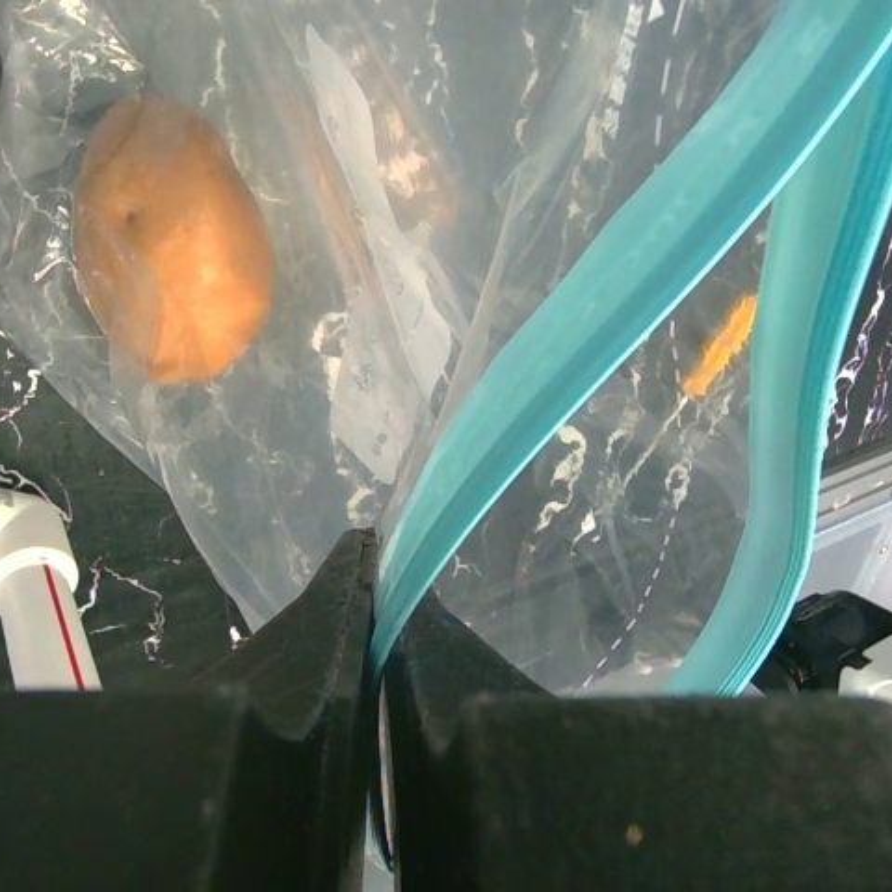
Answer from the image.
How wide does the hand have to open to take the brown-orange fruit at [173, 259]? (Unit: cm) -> 6.9
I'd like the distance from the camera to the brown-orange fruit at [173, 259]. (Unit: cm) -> 25.9
